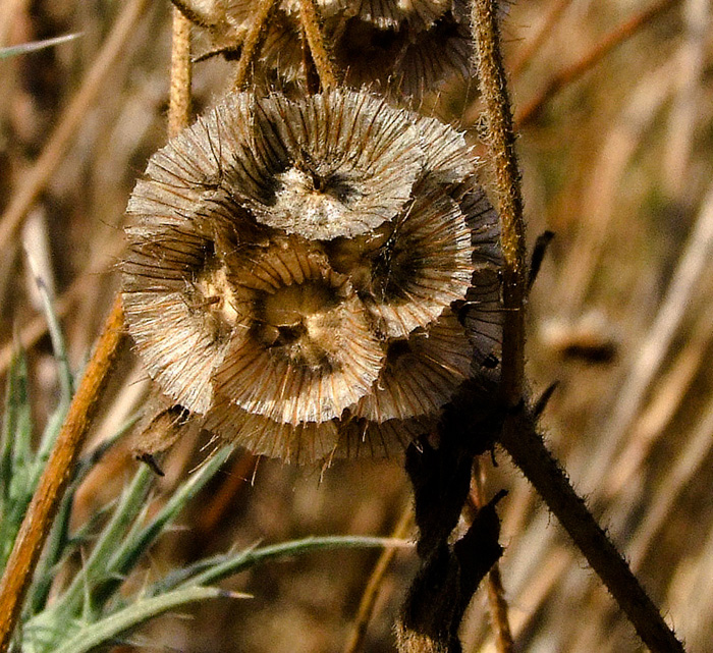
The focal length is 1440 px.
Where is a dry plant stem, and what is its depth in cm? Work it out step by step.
Pixel: (586, 532)
Endpoints: (506, 420), (669, 652)
Apparent size = √((669 − 506)² + (652 − 420)²) = 284 px
Physical size ≈ 2.0 cm
Distance from the camera = focal length × physical size / apparent size = 1440 × 2.0 / 284 = 10.1 cm
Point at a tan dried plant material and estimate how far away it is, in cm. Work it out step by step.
Pixel: (312, 274)
Endpoints: (128, 247), (498, 302)
Apparent size = √((498 − 128)² + (302 − 247)²) = 374 px
Physical size ≈ 2.4 cm
Distance from the camera = focal length × physical size / apparent size = 1440 × 2.4 / 374 = 9.2 cm
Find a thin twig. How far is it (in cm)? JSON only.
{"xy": [179, 75], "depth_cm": 10.4}
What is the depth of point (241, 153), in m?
0.093
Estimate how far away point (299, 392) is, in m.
0.093
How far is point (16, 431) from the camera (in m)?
0.126
